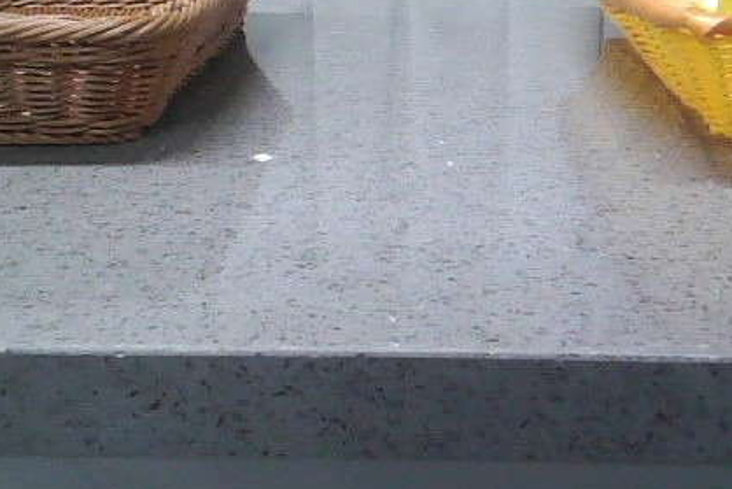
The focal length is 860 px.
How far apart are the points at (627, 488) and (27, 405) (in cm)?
19.6
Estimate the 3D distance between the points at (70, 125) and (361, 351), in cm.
22.3
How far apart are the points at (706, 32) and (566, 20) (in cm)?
53.1
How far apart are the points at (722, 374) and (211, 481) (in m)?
0.171
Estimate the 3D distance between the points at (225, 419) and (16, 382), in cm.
6.3
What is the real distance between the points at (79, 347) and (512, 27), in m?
0.679
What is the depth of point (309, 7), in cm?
84.9
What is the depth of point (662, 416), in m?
0.257
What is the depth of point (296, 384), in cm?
25.5
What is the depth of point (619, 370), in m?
0.251
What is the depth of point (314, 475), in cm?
29.3
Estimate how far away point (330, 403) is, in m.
0.258
